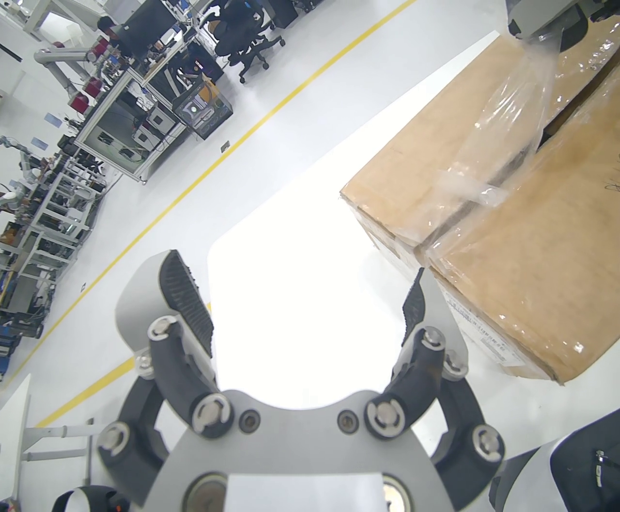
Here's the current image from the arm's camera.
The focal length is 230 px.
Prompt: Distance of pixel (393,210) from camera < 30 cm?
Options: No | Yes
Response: Yes

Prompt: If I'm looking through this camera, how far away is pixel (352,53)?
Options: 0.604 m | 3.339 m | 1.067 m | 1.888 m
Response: 1.888 m

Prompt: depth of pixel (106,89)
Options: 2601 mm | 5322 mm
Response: 2601 mm

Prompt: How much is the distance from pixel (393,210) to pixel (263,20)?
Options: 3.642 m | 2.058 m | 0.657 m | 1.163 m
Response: 3.642 m

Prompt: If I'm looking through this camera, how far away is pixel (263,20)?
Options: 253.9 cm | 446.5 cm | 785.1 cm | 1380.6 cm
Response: 253.9 cm

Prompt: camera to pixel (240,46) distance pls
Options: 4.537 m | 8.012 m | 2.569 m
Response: 2.569 m

